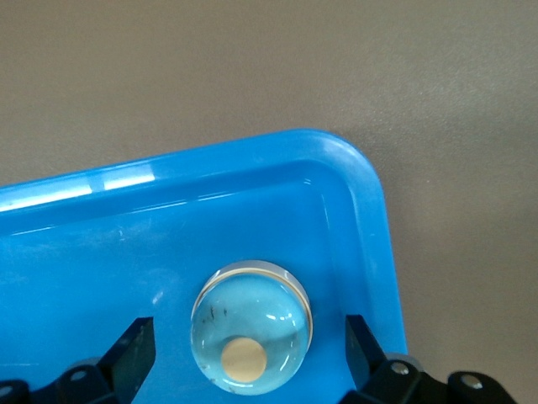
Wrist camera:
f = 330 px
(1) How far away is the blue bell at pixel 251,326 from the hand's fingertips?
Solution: 1.5 centimetres
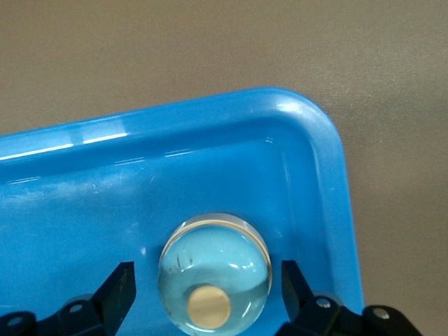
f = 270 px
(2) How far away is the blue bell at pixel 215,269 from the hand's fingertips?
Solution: 3.6 centimetres
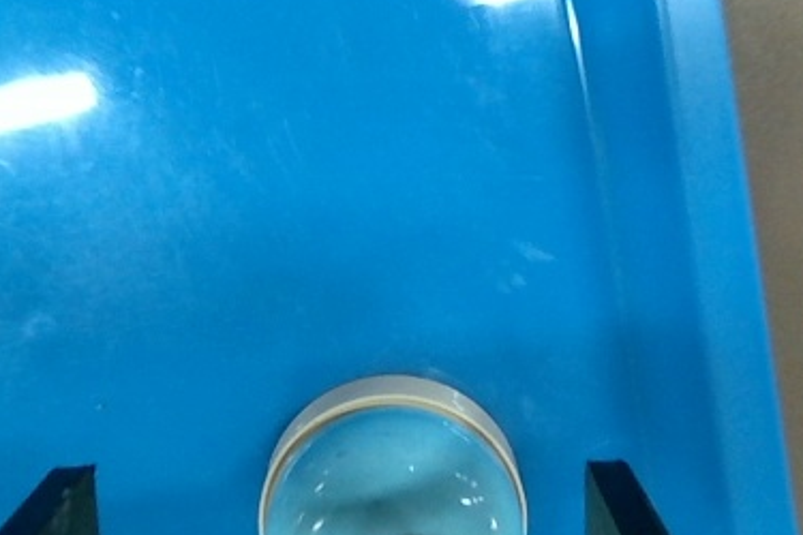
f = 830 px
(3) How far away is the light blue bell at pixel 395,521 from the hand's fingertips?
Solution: 2.1 centimetres
